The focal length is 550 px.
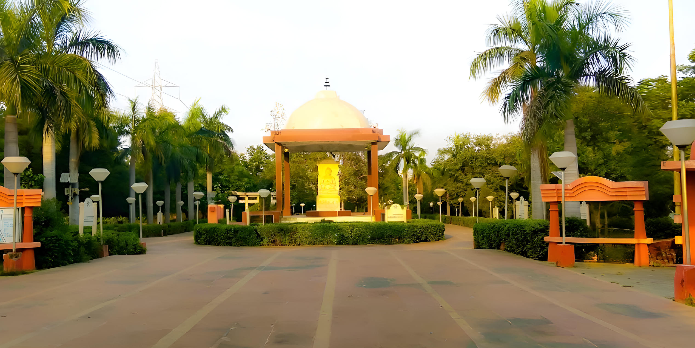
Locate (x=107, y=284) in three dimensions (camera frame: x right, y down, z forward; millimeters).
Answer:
(-5372, 2470, 12321)

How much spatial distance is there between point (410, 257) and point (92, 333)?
12.1m

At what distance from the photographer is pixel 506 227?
1932cm

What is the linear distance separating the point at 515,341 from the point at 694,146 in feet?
30.4

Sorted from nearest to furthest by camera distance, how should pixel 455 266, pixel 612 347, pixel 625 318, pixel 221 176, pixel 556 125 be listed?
pixel 612 347
pixel 625 318
pixel 455 266
pixel 556 125
pixel 221 176

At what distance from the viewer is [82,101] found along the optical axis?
19832mm

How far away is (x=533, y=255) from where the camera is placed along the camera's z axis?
1697cm

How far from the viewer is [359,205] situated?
63.4 m

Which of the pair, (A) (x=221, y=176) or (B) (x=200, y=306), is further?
(A) (x=221, y=176)

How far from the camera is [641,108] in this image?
737 inches

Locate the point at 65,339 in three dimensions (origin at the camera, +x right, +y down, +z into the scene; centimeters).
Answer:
(-370, 216, 722)

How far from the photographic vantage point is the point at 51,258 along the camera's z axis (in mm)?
15334

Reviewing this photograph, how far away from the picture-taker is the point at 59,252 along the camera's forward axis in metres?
15.6

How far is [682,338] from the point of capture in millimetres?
7097

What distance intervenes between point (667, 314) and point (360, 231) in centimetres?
1669

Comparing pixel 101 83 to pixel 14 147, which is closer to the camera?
pixel 14 147

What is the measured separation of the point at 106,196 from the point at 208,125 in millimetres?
12653

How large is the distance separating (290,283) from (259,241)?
12223mm

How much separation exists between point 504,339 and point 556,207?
9512mm

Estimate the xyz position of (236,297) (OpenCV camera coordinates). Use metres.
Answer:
(-2.09, 2.34, 10.41)

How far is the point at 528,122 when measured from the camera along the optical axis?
1901 centimetres

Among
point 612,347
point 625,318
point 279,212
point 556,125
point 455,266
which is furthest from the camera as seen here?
point 279,212

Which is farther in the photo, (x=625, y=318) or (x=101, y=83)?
(x=101, y=83)
